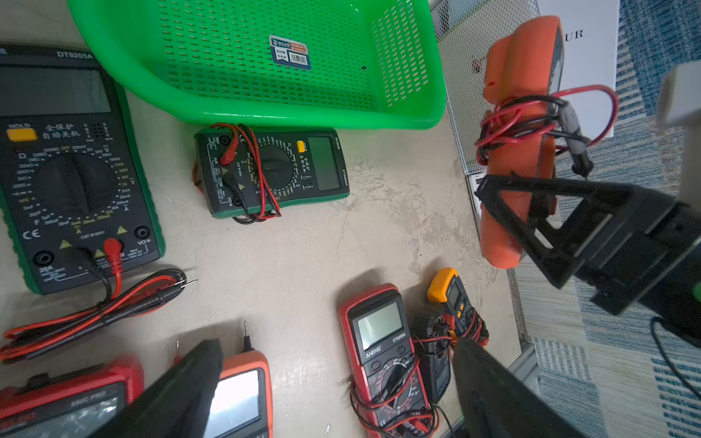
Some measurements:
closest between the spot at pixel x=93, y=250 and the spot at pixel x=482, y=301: the spot at pixel x=93, y=250
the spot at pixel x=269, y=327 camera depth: 26.3 centimeters
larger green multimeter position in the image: x=71, y=171
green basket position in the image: x=265, y=110
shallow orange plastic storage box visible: no
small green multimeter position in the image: x=271, y=175
